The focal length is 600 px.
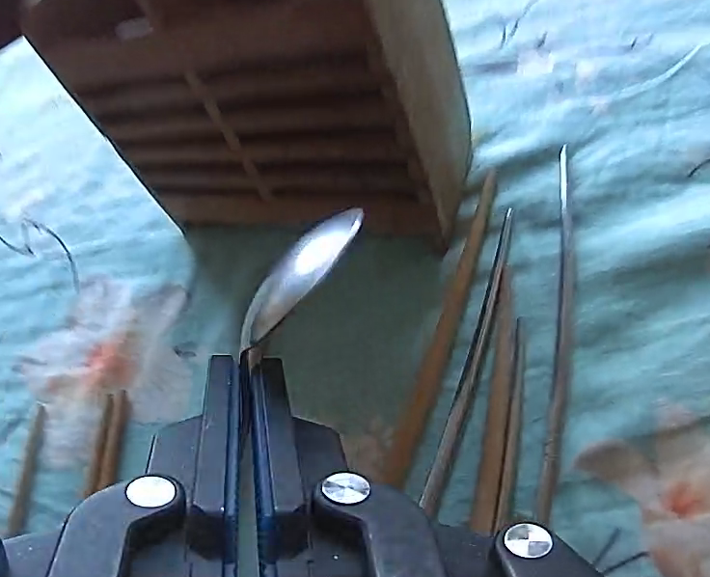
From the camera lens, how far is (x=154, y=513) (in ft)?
0.246

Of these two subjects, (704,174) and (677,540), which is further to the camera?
(704,174)

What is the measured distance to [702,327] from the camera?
18.0cm

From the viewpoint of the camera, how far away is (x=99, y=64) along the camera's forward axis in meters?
0.201

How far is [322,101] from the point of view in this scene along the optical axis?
0.188 m

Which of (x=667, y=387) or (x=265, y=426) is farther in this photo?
(x=667, y=387)

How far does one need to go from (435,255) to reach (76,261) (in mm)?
199

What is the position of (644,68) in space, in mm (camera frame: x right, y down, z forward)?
(147, -100, 253)

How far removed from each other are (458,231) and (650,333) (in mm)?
89

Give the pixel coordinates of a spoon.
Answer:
(302, 277)

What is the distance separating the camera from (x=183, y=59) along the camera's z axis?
188mm

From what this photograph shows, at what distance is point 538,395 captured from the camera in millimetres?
190

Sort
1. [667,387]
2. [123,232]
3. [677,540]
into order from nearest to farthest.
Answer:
[677,540] → [667,387] → [123,232]

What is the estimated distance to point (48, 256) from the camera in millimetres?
317

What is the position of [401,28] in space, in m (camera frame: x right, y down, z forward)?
(0.017, -0.079, 0.171)

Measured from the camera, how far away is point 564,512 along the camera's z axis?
0.165 metres

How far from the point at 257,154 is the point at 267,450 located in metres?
0.153

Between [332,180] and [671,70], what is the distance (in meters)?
0.178
